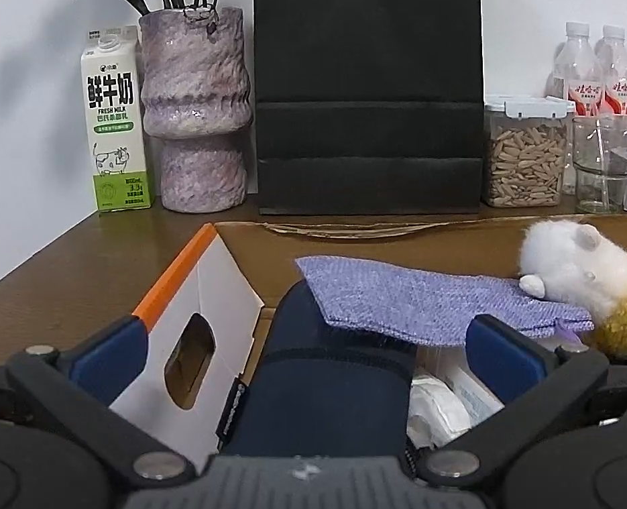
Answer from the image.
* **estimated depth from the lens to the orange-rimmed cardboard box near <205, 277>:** 29 cm
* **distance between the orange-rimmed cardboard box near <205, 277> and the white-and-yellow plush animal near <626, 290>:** 24 cm
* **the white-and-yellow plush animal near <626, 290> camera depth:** 24 cm
